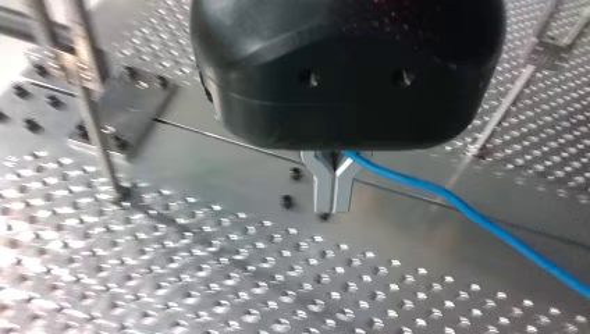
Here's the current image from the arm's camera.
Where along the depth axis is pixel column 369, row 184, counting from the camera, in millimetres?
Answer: 361
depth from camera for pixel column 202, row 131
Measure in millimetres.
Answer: 367
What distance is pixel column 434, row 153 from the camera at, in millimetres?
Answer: 397
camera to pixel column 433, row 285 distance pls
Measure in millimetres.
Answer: 311
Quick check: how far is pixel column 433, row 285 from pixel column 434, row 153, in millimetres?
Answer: 136
